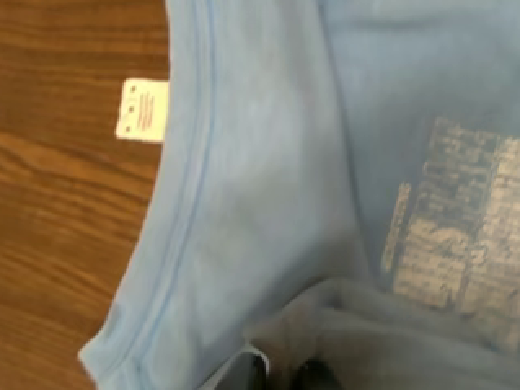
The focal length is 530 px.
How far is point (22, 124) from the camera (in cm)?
24.6
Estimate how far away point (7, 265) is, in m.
0.249
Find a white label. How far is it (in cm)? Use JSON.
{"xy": [145, 93], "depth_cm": 23.0}
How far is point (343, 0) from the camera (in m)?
0.207
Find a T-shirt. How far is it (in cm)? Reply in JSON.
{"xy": [486, 128], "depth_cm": 19.4}
